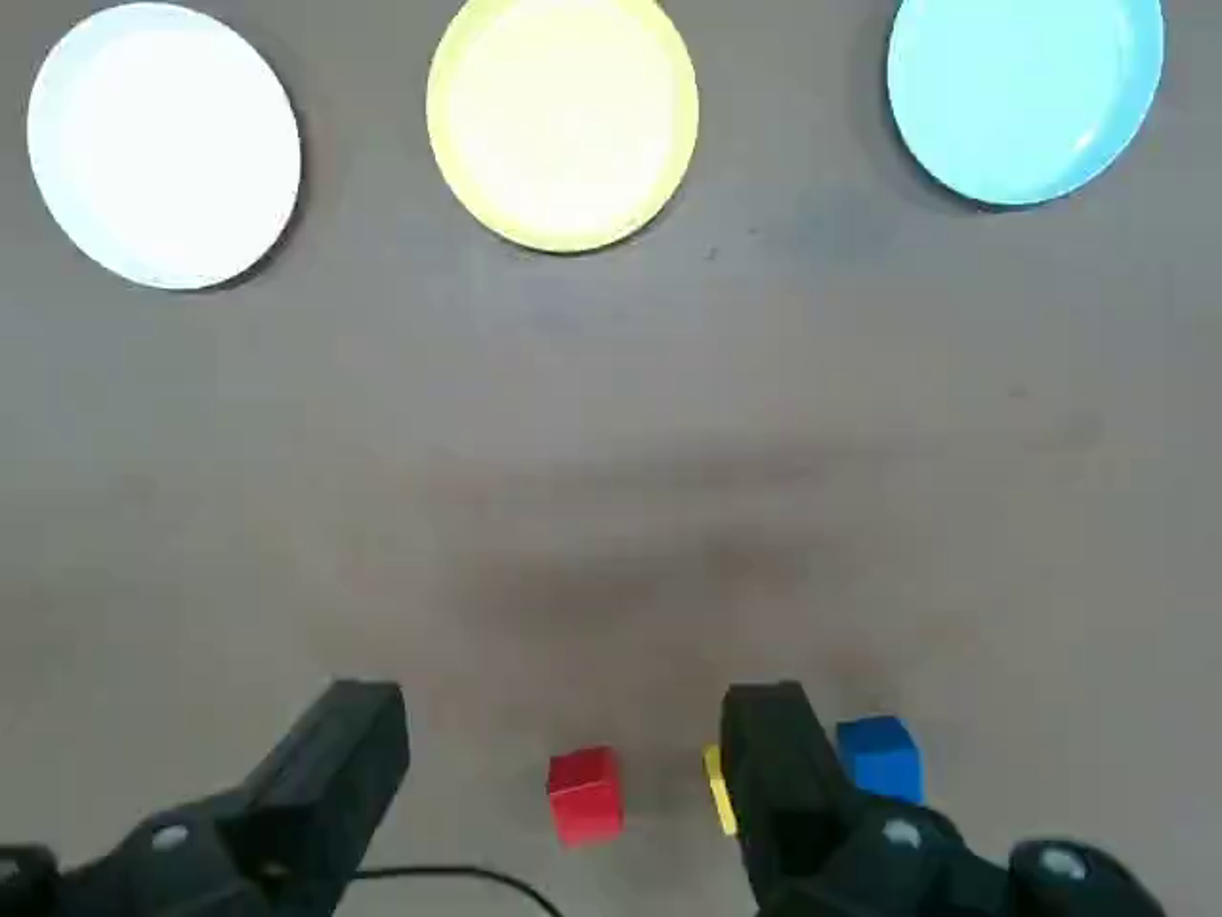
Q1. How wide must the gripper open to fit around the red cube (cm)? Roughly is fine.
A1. 5 centimetres

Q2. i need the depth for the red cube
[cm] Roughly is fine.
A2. 55 centimetres

